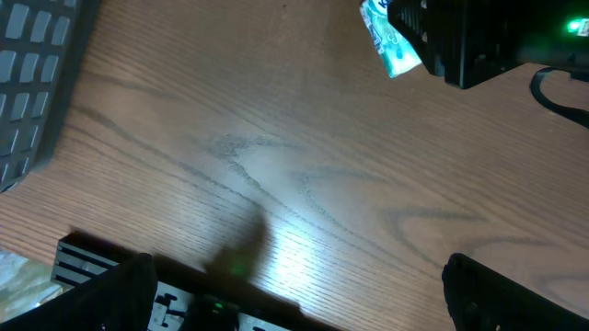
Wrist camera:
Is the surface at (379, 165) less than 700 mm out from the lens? Yes
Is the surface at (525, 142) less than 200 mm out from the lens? No
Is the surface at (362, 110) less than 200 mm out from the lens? No
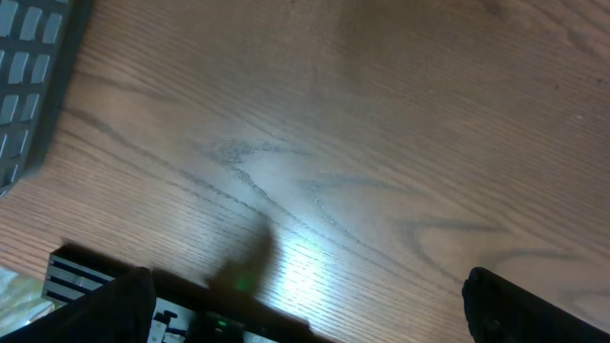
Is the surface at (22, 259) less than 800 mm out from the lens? Yes
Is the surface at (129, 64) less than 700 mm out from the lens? Yes
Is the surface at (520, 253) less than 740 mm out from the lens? Yes
